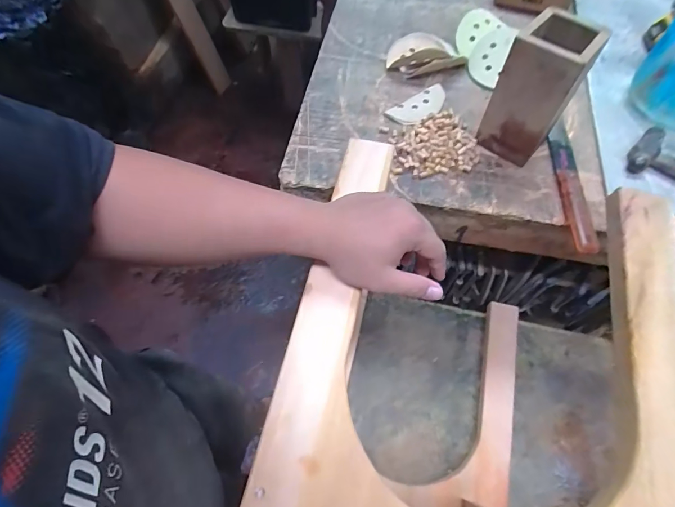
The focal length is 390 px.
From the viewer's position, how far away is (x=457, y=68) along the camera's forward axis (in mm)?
710

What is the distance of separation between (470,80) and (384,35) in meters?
0.20

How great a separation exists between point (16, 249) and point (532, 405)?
2.762 feet

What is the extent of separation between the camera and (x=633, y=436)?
1.129 feet

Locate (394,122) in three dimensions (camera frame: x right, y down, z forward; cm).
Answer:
(9.5, -21.9, 65.0)

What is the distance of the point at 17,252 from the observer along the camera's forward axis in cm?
24.2

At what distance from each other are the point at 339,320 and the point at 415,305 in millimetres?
500

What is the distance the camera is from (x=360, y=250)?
0.36m

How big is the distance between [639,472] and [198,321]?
126.2cm

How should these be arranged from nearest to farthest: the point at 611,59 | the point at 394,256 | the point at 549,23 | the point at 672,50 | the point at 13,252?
the point at 13,252 < the point at 394,256 < the point at 549,23 < the point at 672,50 < the point at 611,59

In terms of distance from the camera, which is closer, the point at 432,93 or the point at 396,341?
the point at 432,93

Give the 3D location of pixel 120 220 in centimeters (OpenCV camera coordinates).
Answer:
(-18.5, -2.8, 33.1)

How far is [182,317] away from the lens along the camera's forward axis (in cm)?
134.8

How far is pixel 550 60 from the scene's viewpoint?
1.535ft

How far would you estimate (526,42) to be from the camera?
0.47 meters

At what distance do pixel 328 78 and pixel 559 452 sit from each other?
2.687 ft

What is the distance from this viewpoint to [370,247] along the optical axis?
1.179 feet

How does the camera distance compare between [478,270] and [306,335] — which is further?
[478,270]

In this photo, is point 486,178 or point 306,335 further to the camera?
point 486,178

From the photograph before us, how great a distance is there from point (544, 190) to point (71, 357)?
2.012 feet

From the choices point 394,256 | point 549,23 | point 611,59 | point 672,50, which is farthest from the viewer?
point 611,59

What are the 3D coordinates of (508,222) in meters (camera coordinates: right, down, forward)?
(0.257, -0.047, 0.584)

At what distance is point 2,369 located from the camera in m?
0.17
